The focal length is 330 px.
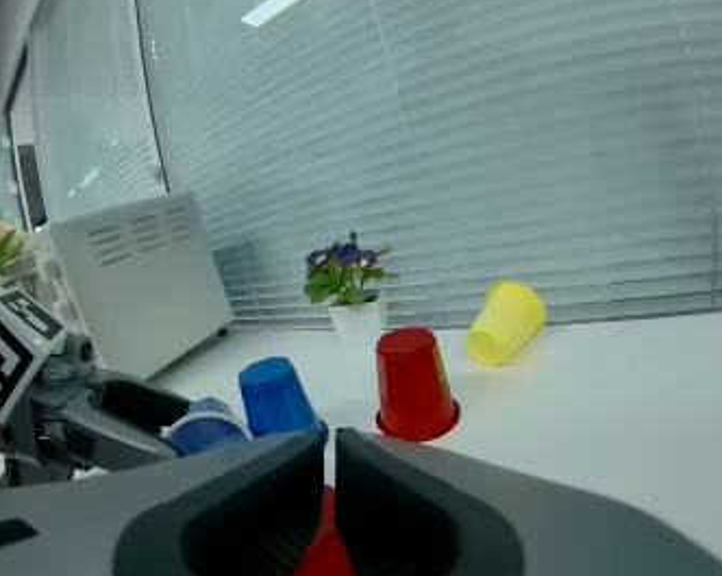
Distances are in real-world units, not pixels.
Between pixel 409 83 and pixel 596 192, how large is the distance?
10.56 inches

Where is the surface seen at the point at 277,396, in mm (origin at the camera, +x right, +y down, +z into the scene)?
(-64, 86, 246)

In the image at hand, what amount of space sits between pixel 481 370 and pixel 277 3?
2.005 feet

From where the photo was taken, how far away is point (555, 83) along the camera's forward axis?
0.314m

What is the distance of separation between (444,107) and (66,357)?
479mm

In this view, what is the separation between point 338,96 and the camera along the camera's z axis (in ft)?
1.418

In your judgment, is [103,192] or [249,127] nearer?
[249,127]

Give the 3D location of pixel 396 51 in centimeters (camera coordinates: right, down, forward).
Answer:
(5.3, -31.4, 37.7)

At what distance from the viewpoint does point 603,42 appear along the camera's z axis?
0.890 feet

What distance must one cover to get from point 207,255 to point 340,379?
330mm

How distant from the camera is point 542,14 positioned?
0.945 ft

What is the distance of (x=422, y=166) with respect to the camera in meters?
0.417

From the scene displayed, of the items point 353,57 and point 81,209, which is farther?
point 81,209

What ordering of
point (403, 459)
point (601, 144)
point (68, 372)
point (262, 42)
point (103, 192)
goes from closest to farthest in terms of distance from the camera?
point (403, 459) < point (68, 372) < point (601, 144) < point (262, 42) < point (103, 192)

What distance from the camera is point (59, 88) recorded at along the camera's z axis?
80.5 cm

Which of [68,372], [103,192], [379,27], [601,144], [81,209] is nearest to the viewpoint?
[68,372]

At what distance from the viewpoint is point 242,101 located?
501 mm

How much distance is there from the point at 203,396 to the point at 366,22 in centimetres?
55.5

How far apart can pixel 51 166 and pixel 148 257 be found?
47.84 inches

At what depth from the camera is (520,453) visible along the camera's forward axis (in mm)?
215

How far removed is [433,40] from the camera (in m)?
0.352

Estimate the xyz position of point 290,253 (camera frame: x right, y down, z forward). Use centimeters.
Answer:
(-12.3, -6.0, 55.9)

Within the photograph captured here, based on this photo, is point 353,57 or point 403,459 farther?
point 353,57
